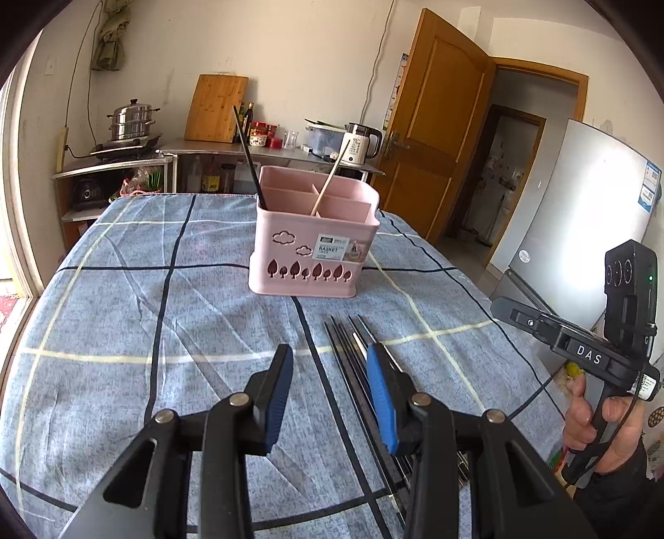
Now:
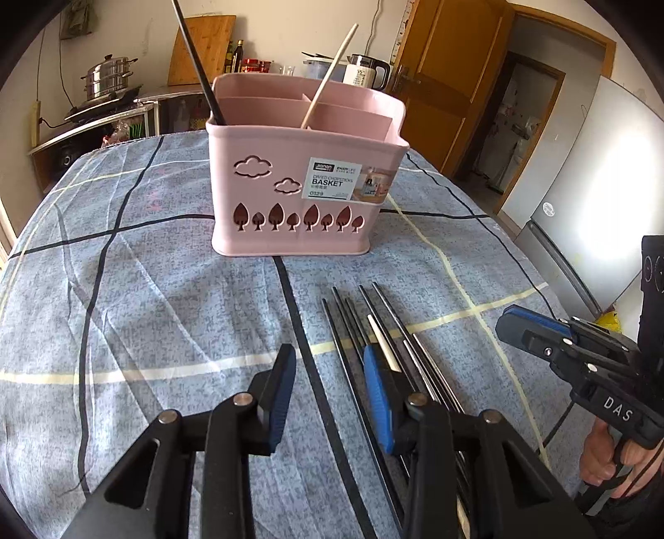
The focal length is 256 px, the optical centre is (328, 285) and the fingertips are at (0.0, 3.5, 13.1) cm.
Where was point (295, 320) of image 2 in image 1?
[307, 333]
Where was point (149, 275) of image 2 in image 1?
[207, 300]
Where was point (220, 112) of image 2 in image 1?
[263, 199]
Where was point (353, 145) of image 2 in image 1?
[344, 226]
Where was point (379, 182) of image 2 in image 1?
[360, 248]
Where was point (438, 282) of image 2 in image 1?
[404, 316]
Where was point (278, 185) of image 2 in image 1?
[298, 250]
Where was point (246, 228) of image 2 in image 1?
[275, 276]
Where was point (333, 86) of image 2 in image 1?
[333, 182]
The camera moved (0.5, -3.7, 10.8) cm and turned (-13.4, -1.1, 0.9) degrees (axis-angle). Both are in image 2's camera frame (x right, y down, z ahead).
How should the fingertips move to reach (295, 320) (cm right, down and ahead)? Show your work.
In image 1: (307, 333)
Lens distortion: small
Without the rotation = (307, 333) rotated by (13.4, 1.1, -0.9) degrees = (313, 273)
Disparity in y = 273 - 320 = -47 px
Pixels from centre = 273 - 285 = -12 px
Depth = (focal length * move down - pixels from centre * move ahead) / disparity = (256 * (-3.7) - (-12) * 10.8) / (-47) = (-947.2 - (-129.6)) / (-47) = -817.6 / (-47) = 17.4 cm
Right of the camera = (x - centre x) * depth / focal length = (295 - 328) * 17.4 / 256 = -2.2 cm
Down from the camera = (y - centre y) * depth / focal length = (320 - 285) * 17.4 / 256 = 2.4 cm
Offset = (right, down, depth) - fingertips = (-2.2, 2.4, 17.4) - (0.0, 3.5, 13.1) = (-2.2, -1.1, 4.3) cm
Between the fingers? no
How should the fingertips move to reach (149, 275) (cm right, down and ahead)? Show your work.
In image 1: (207, 300)
Lens distortion: too large to triangulate
Estimated depth: about 16.5 cm
Right of the camera: about -14.0 cm
Down from the camera: about -0.8 cm
Offset = (right, down, depth) - fingertips = (-14.0, -0.8, 16.5) - (0.0, 3.5, 13.1) = (-14.0, -4.3, 3.4) cm
Between the fingers? no
